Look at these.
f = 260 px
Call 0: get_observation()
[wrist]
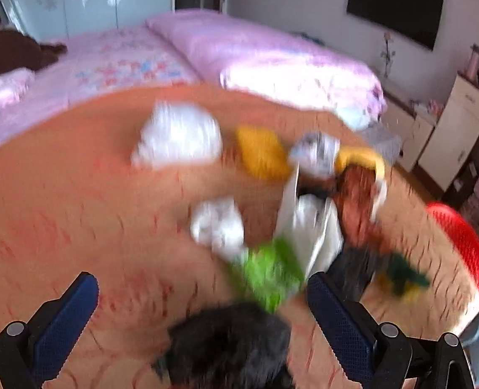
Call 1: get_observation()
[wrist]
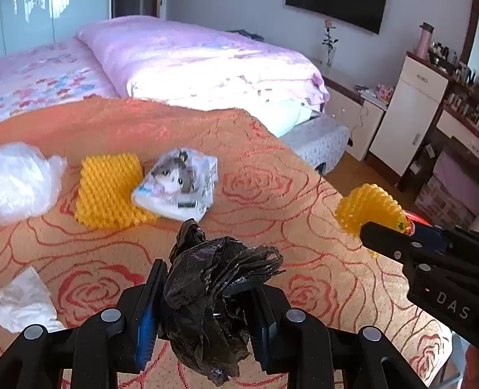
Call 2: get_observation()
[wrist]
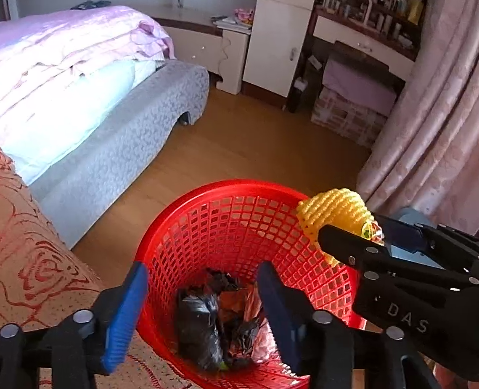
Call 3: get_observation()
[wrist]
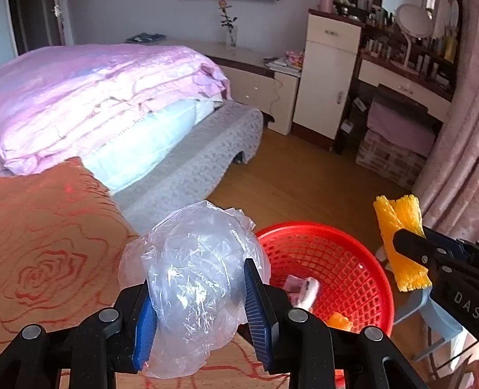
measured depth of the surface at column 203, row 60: 915mm
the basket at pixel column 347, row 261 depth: 325mm
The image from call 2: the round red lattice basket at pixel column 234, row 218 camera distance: 288mm
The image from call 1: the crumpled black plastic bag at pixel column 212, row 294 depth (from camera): 83mm
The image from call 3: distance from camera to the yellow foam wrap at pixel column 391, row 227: 183mm
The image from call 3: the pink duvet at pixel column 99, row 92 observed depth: 619mm
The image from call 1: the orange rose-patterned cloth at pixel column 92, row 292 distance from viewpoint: 150mm
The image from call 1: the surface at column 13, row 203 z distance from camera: 148mm
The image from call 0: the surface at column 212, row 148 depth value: 289mm
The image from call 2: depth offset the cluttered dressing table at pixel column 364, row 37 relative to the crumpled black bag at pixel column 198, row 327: 701mm
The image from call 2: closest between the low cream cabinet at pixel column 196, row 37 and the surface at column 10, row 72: the surface at column 10, row 72
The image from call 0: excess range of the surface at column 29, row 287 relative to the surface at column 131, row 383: 26mm
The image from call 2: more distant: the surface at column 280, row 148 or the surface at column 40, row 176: the surface at column 280, row 148
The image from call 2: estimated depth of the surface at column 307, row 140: 1308mm
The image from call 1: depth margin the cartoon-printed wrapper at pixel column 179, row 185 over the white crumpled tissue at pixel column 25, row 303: 98mm
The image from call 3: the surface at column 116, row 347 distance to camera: 58mm
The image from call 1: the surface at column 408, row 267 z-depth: 120mm
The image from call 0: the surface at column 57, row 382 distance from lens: 112mm
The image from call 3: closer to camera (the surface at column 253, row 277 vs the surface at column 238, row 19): the surface at column 253, row 277
